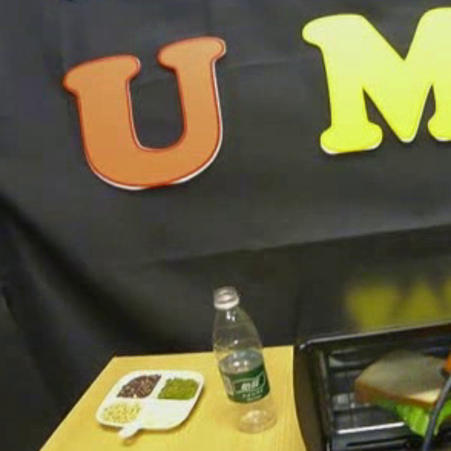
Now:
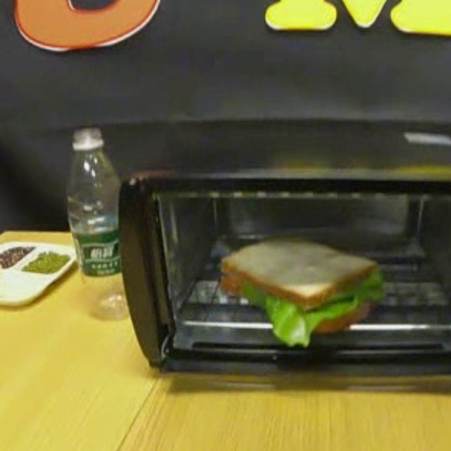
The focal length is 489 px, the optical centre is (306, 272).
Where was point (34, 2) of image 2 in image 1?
[102, 141]
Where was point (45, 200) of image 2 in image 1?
[148, 329]
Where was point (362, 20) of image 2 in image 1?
[405, 136]
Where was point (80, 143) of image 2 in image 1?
[221, 303]
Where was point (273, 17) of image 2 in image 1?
[327, 143]
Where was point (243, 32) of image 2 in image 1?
[301, 158]
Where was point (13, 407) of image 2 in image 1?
out of view
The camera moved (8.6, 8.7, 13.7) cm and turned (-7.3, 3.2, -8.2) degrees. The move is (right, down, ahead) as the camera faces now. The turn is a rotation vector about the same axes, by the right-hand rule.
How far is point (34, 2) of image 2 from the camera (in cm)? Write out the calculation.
Match in image 1: (102, 141)
Lens distortion: too large to triangulate
Depth by eye ≈ 59.8 cm
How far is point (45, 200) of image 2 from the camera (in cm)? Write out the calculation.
Match in image 1: (148, 329)
Lens distortion: too large to triangulate
Depth by eye ≈ 74.3 cm
